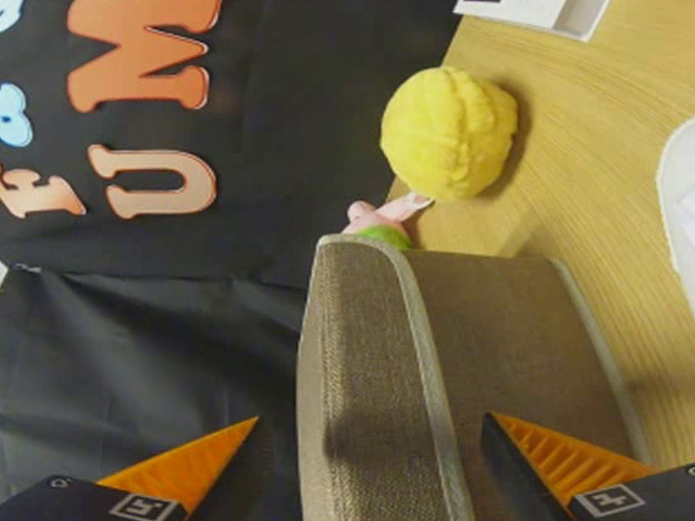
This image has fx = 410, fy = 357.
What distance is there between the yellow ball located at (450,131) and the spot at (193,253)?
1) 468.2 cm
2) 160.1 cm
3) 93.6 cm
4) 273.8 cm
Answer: 3
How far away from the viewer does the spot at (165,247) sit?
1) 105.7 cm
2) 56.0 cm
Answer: 1
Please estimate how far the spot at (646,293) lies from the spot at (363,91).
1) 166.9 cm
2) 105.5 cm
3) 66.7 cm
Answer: 3
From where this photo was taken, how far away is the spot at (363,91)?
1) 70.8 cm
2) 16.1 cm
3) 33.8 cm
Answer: 1
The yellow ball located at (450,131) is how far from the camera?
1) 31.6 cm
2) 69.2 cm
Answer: 1
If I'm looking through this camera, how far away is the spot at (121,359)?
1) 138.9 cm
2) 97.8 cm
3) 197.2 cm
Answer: 2
